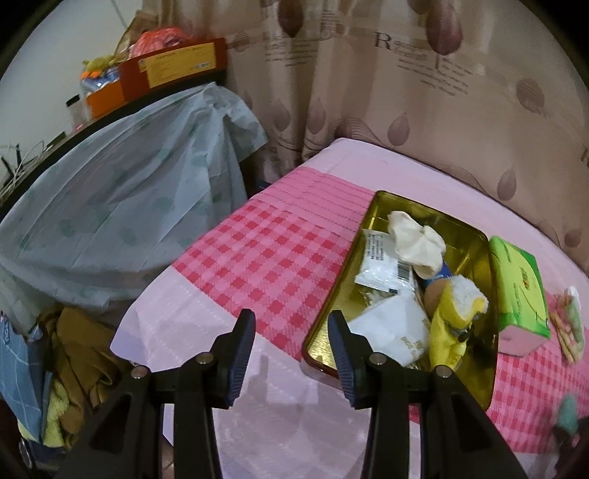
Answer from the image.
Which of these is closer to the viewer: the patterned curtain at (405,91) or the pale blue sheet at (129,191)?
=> The patterned curtain.
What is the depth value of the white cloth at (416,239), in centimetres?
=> 20.2 cm.
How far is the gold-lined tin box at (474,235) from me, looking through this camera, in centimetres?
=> 23.6 cm.
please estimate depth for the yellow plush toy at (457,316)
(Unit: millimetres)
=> 125 mm.
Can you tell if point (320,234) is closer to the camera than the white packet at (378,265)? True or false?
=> False.
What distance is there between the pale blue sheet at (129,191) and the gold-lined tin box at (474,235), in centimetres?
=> 77.8 cm.
